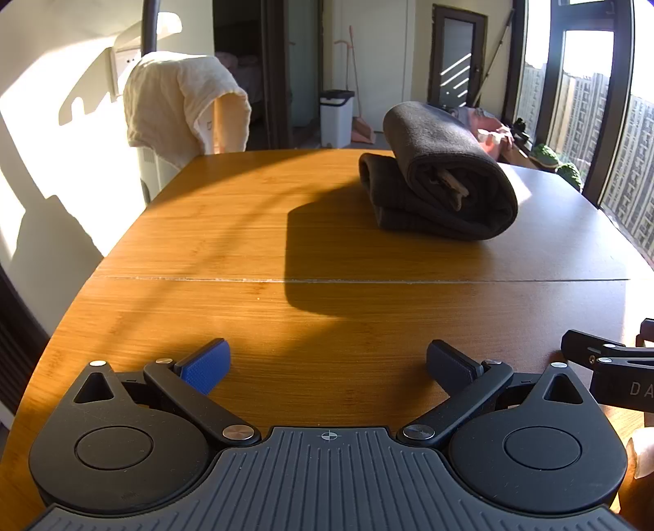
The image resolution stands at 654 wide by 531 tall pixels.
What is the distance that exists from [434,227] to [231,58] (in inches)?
84.07

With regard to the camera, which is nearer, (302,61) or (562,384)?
(562,384)

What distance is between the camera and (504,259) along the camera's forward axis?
0.732ft

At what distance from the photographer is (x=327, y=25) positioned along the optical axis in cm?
182.2

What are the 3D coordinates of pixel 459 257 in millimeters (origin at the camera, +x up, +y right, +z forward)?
(9, 103, 224)

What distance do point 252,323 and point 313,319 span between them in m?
0.036

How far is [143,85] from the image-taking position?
313mm

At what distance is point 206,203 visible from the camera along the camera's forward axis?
29.0cm

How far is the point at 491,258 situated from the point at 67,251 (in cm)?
64.3

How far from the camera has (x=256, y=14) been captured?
1230mm

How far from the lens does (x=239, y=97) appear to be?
1.239 ft

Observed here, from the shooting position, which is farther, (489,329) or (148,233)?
(148,233)

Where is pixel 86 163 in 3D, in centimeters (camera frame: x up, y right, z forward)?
(20.0, -45.5, 41.6)

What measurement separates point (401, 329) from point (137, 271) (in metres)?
0.200

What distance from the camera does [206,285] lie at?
19.9 cm

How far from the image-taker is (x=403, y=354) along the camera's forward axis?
0.158 metres

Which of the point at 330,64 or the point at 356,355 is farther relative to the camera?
the point at 330,64

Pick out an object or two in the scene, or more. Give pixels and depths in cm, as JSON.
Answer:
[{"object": "cream towel", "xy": [180, 102], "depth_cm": 33.5}, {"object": "wooden table", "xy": [245, 253], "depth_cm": 22.6}]
